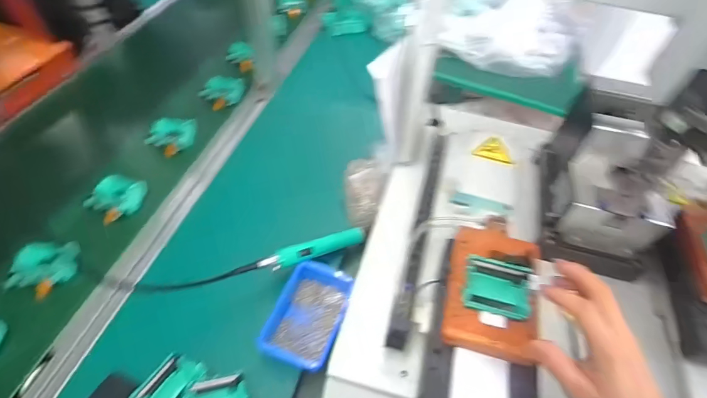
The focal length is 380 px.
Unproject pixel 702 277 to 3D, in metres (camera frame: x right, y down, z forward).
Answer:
(0.424, 0.096, 0.440)

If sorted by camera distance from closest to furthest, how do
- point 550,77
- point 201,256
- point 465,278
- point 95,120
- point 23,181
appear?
point 465,278
point 201,256
point 23,181
point 95,120
point 550,77

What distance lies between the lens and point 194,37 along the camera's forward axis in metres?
1.246

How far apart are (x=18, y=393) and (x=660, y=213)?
0.893 meters

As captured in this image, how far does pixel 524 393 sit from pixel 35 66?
1.149 meters

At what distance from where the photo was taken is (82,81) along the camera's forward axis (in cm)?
95.9

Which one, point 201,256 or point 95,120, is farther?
point 95,120

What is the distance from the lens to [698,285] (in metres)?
0.440

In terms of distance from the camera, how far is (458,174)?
0.651 metres

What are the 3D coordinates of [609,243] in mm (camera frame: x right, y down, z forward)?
(349, 60, 500)

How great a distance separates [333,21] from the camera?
1227 mm

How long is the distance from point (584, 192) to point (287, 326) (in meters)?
0.470

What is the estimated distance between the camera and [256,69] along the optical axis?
0.928 m

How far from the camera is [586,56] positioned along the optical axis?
4.122 feet

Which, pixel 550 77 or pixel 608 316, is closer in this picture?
pixel 608 316

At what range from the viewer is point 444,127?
2.437 feet

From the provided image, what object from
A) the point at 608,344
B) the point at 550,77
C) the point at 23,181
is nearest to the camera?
the point at 608,344

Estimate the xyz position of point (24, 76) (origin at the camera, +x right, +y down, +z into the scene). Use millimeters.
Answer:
(-723, -269, 882)

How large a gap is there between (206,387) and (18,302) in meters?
0.350

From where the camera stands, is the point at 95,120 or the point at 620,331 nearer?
the point at 620,331

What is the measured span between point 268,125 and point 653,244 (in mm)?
728

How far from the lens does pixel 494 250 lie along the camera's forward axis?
460 millimetres

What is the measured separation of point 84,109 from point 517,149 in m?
0.997
